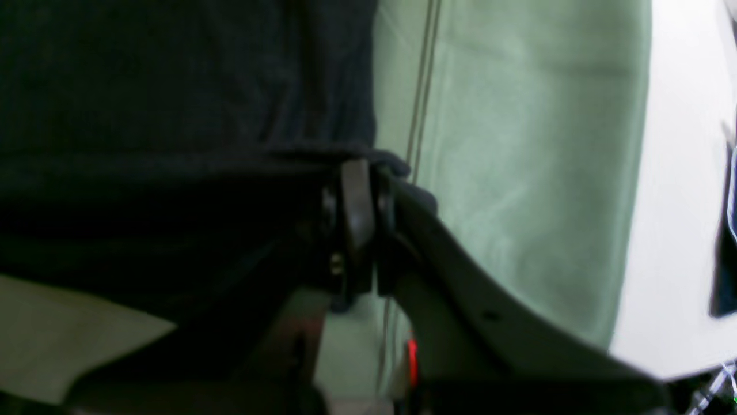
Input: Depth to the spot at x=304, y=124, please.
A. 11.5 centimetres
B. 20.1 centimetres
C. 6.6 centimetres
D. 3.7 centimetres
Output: B
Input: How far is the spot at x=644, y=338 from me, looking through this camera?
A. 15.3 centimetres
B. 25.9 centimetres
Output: B
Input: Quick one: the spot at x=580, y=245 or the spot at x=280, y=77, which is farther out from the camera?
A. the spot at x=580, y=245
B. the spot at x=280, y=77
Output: A
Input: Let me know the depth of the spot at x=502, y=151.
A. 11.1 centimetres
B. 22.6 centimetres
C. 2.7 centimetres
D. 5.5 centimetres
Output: B
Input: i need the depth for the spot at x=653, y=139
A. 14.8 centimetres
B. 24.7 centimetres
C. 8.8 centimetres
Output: B
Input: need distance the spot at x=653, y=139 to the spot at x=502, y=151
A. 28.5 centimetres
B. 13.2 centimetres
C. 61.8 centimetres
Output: B
